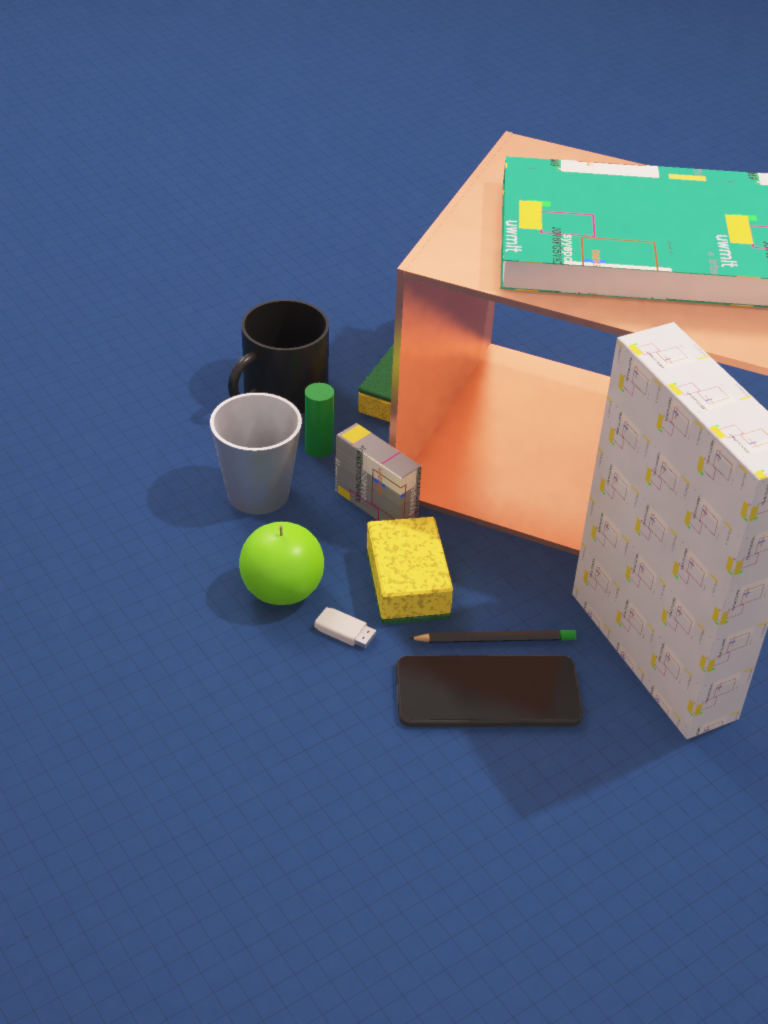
Out of point (463, 393) and the plug located at (344, 627), closest to the camera is the plug located at (344, 627).
Out of the box located at (679, 528) and the cup located at (256, 468), closest to the camera is the box.
Out of point (473, 881) and the cylinder located at (319, 420), closest to the camera is point (473, 881).
